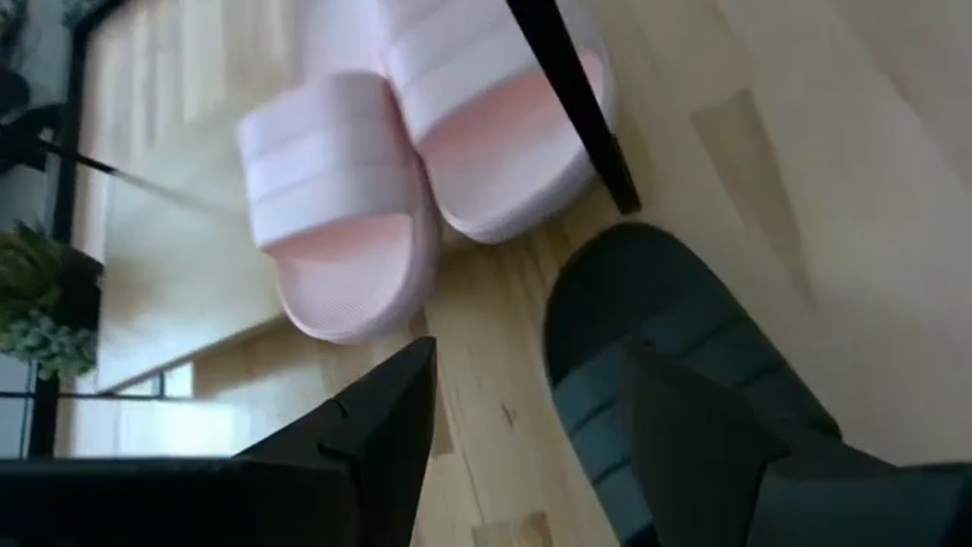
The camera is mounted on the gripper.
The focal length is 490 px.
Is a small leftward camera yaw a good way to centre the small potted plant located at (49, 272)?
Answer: Yes
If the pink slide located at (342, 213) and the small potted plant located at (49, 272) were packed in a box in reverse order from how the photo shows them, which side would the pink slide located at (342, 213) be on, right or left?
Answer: Left
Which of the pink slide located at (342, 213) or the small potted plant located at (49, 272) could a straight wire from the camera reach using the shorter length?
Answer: The pink slide
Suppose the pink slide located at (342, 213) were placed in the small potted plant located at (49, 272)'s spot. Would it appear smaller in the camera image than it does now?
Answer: Yes
